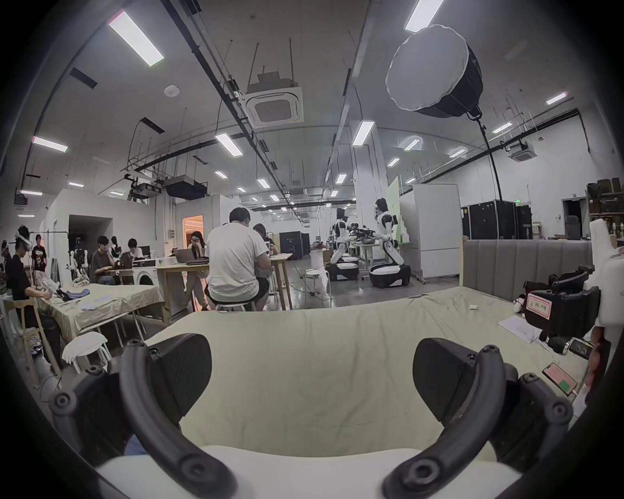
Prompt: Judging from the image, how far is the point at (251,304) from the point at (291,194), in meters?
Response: 7.642

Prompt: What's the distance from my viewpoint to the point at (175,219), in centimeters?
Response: 637.0

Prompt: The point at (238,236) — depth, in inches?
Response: 54.9

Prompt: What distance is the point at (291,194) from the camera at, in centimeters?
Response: 848.0

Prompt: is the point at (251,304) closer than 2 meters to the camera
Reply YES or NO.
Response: YES

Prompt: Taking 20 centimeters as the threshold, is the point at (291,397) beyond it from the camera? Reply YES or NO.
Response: YES

